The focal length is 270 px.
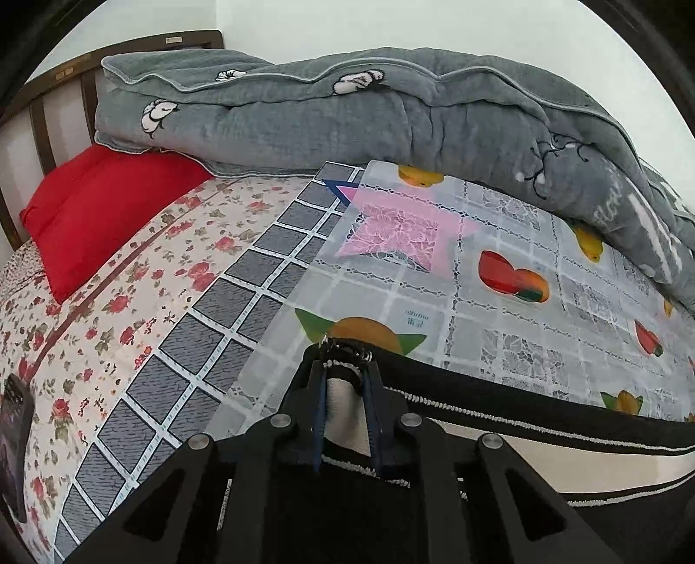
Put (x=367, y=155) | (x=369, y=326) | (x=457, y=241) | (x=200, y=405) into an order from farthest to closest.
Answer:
(x=367, y=155) > (x=457, y=241) > (x=369, y=326) > (x=200, y=405)

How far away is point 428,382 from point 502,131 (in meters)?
0.322

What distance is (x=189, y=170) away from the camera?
1.025ft

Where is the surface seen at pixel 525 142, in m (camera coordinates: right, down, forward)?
(0.229, -0.200, 0.233)

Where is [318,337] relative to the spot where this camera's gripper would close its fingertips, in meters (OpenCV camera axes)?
(-0.015, -0.012, 0.030)

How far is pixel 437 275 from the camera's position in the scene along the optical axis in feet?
0.663

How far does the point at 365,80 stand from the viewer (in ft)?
0.818

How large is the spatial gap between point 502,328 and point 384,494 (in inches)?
5.37

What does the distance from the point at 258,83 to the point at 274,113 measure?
0.062 metres

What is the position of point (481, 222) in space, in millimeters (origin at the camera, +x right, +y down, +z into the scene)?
(143, -81, 244)

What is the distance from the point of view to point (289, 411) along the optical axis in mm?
82

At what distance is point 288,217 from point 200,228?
0.326 feet

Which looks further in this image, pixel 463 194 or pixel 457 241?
pixel 463 194

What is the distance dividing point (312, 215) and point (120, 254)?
0.716ft

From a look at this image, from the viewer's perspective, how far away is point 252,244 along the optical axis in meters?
0.222

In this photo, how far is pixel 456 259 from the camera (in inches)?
8.57

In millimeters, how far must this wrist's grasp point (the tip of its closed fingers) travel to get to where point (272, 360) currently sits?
45

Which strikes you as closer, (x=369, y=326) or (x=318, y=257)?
(x=369, y=326)

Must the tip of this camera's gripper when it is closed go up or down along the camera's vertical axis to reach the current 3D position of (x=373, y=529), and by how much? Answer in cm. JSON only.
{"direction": "down", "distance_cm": 7.2}

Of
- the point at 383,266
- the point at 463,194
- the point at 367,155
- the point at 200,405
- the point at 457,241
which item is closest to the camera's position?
the point at 200,405

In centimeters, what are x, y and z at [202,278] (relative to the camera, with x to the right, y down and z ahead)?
(-11.6, -1.9, 19.8)

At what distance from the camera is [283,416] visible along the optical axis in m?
0.077

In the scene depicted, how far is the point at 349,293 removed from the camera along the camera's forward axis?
18.5cm

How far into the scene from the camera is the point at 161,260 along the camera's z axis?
213mm

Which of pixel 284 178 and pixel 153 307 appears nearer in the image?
pixel 153 307

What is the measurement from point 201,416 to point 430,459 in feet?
0.398

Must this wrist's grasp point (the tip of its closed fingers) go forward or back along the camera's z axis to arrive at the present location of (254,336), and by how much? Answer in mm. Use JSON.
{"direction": "forward", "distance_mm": 29}
